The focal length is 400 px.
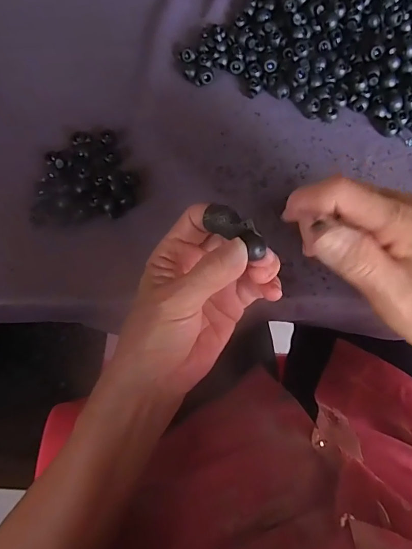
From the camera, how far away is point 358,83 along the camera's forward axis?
0.361 meters

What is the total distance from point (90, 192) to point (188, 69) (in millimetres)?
152

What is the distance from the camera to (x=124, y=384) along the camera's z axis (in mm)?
255

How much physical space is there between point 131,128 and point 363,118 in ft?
0.720

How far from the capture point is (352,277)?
0.201 metres

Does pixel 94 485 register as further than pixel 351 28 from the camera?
No

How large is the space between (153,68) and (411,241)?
30.8 cm

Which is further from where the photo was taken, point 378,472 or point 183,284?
point 378,472

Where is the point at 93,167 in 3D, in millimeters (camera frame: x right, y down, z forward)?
(-100, -96, 369)

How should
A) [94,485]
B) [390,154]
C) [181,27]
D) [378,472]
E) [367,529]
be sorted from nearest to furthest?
[367,529] < [94,485] < [378,472] < [390,154] < [181,27]

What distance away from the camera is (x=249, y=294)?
27.4 cm

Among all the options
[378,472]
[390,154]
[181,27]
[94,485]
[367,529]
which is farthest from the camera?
[181,27]

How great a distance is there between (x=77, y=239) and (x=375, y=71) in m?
0.312

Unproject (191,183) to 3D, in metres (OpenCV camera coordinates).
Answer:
(-0.012, -0.083, 0.366)

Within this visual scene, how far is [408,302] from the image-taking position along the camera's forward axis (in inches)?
7.83

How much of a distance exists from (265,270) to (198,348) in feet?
0.228

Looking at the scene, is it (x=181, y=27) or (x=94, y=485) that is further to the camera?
(x=181, y=27)

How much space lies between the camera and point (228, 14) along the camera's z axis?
1.330ft

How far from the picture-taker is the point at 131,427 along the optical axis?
26.1cm

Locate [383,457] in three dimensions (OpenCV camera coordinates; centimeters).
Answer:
(14.4, 14.8, 32.2)

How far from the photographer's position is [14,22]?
430mm

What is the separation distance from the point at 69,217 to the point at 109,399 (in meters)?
0.174

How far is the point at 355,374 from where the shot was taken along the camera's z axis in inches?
16.25
